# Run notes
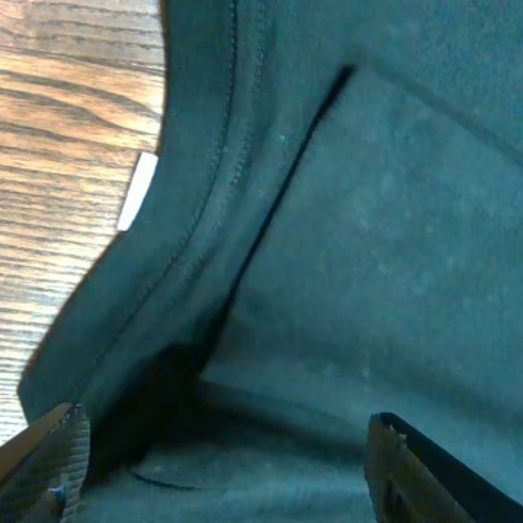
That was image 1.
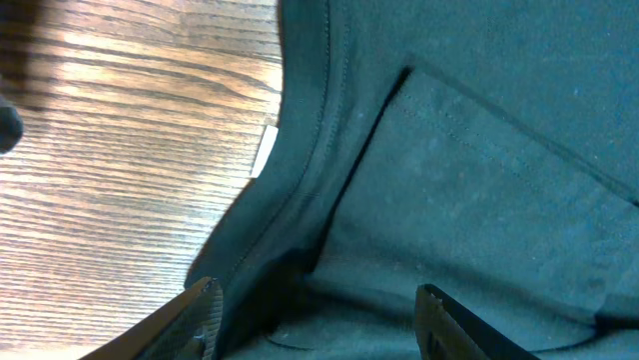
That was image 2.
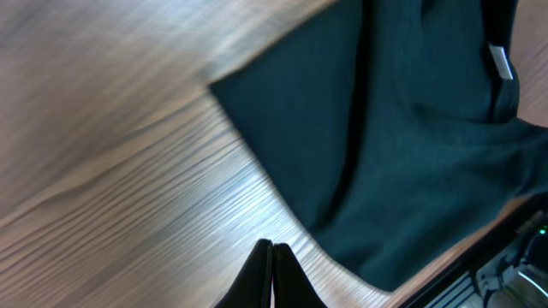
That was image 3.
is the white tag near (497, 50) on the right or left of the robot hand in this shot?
Right
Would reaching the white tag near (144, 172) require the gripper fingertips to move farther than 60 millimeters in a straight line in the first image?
Yes
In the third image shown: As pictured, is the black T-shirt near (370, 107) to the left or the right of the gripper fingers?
Right
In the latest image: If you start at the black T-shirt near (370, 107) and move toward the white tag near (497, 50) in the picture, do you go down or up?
Up
